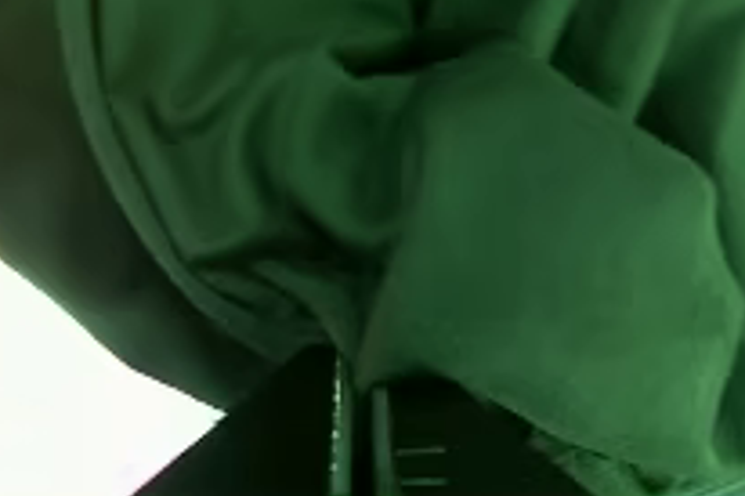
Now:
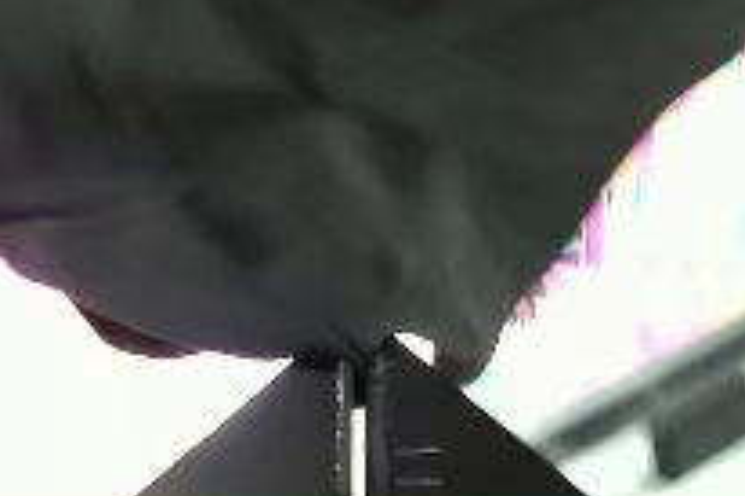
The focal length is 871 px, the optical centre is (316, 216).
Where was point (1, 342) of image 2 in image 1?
out of view
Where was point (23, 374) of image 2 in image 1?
out of view
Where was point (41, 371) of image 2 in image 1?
out of view
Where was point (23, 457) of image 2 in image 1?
out of view
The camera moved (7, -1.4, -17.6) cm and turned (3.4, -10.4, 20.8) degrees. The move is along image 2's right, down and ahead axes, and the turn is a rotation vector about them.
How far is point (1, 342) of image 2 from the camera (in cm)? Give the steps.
Same point in image 1: out of view, so can't triangulate
Depth ≈ 36.8 cm
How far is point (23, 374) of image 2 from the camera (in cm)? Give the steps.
Same point in image 1: out of view, so can't triangulate
Depth ≈ 37.4 cm
